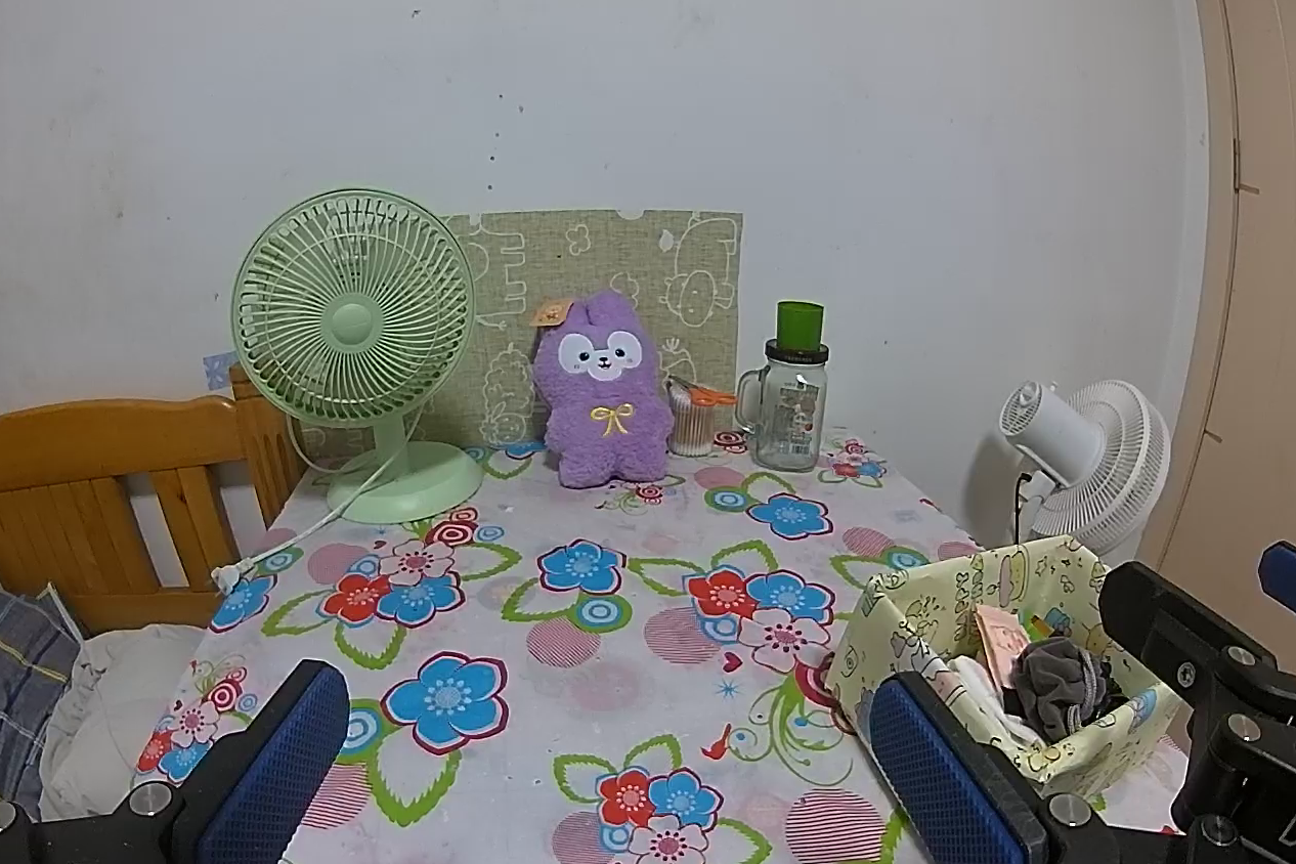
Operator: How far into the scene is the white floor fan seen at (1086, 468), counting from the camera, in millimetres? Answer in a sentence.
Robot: The white floor fan seen at (1086, 468) lies at roughly 709 mm from the camera.
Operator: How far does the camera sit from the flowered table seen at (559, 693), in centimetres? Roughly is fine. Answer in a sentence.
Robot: Seen from the camera, the flowered table seen at (559, 693) lies at a depth of 39 cm.
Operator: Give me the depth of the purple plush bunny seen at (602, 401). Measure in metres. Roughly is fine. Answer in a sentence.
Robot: The purple plush bunny seen at (602, 401) appears at a camera distance of 0.65 m.
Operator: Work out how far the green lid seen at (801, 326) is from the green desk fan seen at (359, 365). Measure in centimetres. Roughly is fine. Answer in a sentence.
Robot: A string stretched from the green lid seen at (801, 326) to the green desk fan seen at (359, 365) would measure 44 cm.
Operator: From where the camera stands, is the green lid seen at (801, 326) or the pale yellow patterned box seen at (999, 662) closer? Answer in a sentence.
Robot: Between the green lid seen at (801, 326) and the pale yellow patterned box seen at (999, 662), the one closer to the camera is the pale yellow patterned box.
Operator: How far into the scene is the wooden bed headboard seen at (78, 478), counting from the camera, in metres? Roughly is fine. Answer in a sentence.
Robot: From the viewpoint of this photo, the wooden bed headboard seen at (78, 478) is 0.65 m away.
